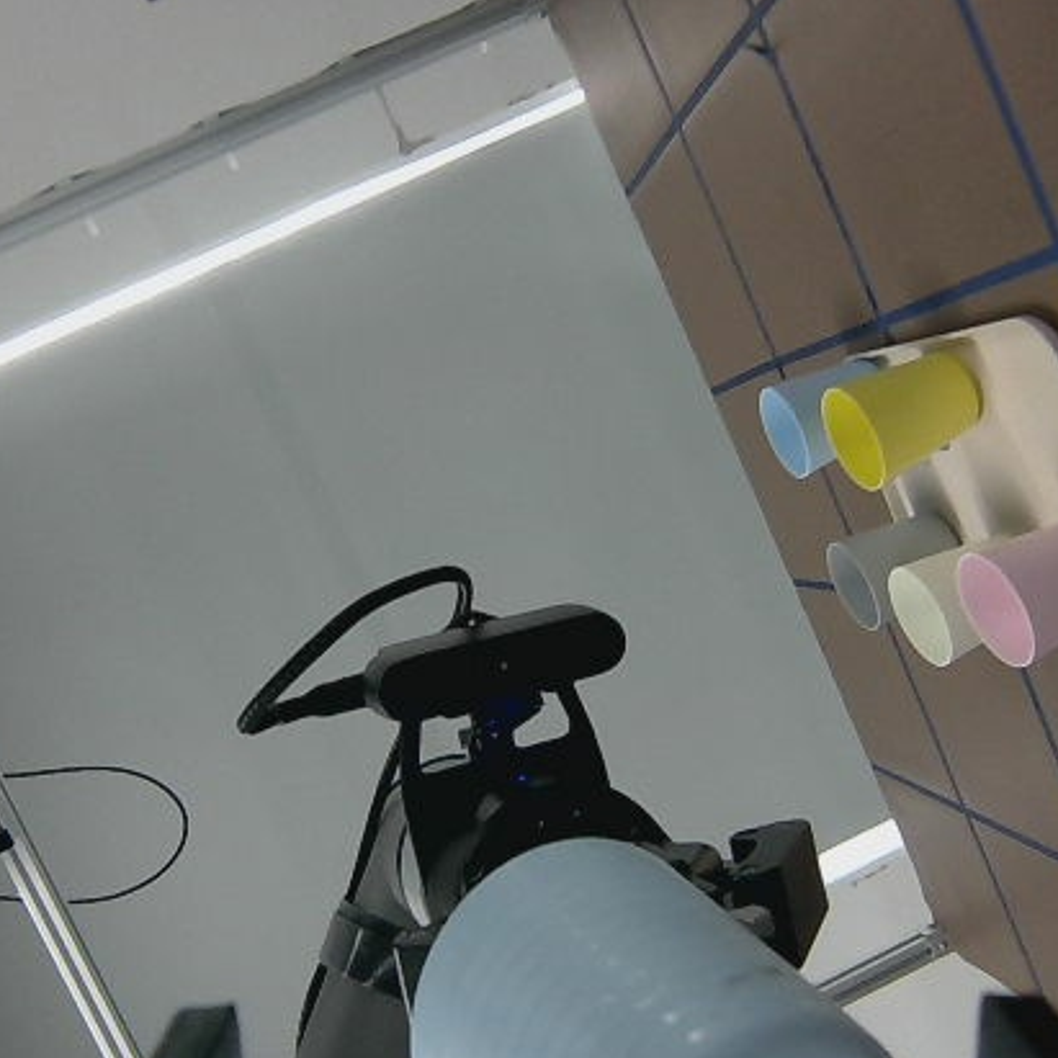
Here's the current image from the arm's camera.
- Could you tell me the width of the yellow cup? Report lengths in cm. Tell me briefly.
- About 6.5 cm, judging by the image.
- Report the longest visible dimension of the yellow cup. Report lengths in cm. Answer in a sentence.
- My estimate is 10.7 cm.
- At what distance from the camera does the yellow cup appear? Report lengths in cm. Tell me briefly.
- Looks like 81.1 cm.
